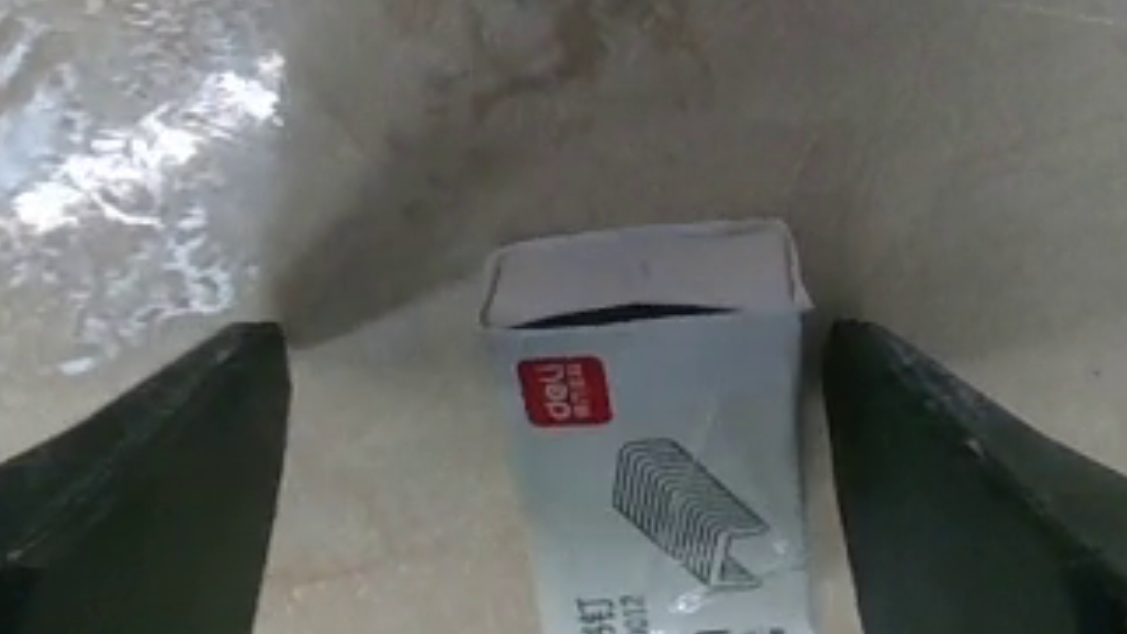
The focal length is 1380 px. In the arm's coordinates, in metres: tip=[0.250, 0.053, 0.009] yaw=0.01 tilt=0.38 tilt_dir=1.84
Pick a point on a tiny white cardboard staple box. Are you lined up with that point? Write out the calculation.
Tiny white cardboard staple box: pixel (645, 341)
Going straight down, the gripper lands at: (553, 355)
Error right in the picture ≈ 0.010 m
Error up in the picture ≈ 0.014 m
Picture right, in the arm's axes = (cos(yaw), sin(yaw)) = (cos(0.01), sin(0.01)) = (1.000, 0.010)
Picture up, in the arm's axes = (-sin(yaw), cos(yaw)) = (-0.010, 1.000)
Move = error right × picture right + error up × picture up = 0.010 × (1.000, 0.010) + 0.014 × (-0.010, 1.000) = (0.010, 0.014) m
New position = tip + move = (0.250, 0.053) + (0.010, 0.014) = (0.260, 0.067) m
Distance to move = √(0.010² + 0.014²) = 0.017 m
Lined up (within 0.02 m)? 0.017 < 0.02, so yes
